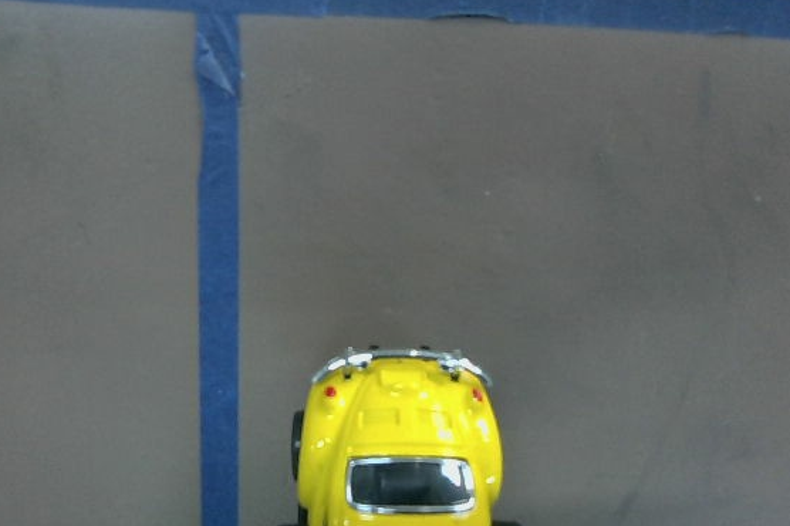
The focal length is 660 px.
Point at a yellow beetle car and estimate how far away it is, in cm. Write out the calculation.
Pixel: (397, 459)
Endpoints: (301, 506), (490, 506)
Span in pixels = 490 - 301 = 189 px
Actual span ~ 4.0 cm
Distance from the camera = focal length * actual span / span in pixels = 660 * 4.0 / 189 = 14.0 cm
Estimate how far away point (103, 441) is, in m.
0.174
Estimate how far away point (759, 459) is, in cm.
18.7
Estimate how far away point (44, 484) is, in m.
0.175
